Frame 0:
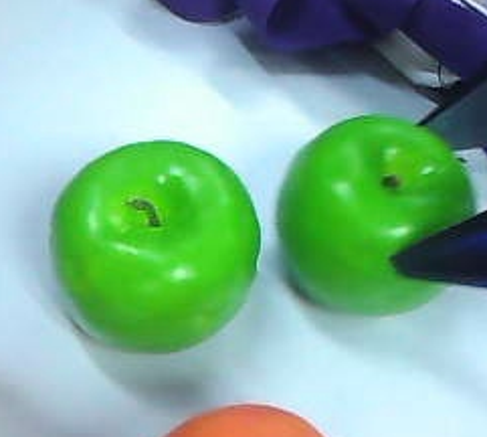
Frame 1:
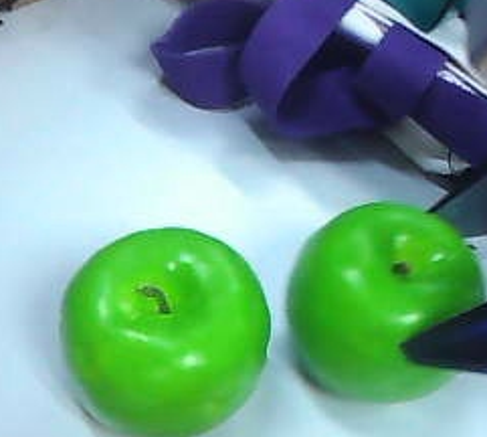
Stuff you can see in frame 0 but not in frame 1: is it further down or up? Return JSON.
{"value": "down"}
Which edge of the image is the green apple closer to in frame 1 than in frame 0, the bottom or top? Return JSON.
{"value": "bottom"}
